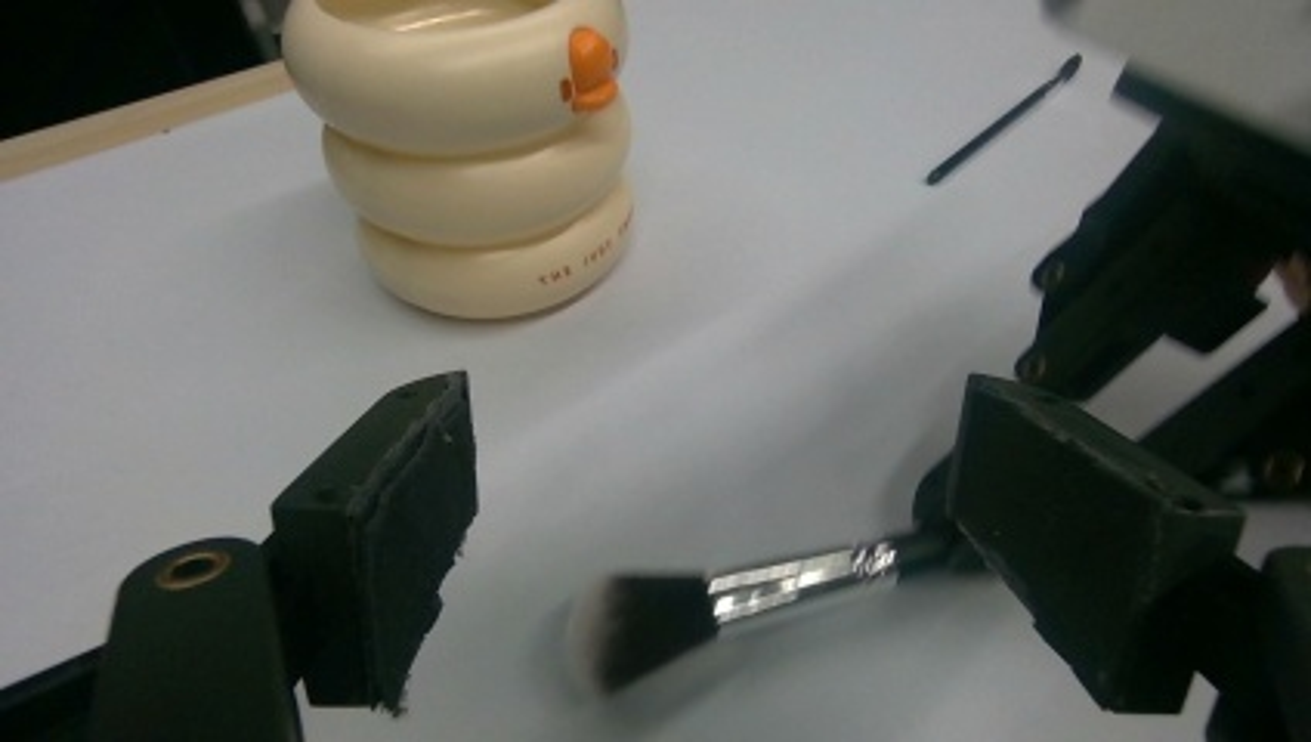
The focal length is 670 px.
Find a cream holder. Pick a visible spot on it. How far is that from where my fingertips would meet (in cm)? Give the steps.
Where the fingertips would meet: pixel (713, 415), depth: about 11.4 cm
Cream holder: pixel (502, 196), depth: about 20.3 cm
Ahead = object depth - fingertip depth = 20.3 - 11.4 = 8.9 cm
Right of the fingertips: about -5.6 cm
Down from the fingertips: about -6.0 cm
Distance = sqrt(ahead^2 + right^2 + down^2) = sqrt(8.9^2 + (-5.6)^2 + (-6.0)^2) = 12.1 cm
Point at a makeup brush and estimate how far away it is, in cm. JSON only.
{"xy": [647, 616], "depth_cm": 16.2}
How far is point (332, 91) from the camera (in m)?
0.18
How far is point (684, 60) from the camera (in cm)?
38.7
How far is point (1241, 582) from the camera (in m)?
0.06
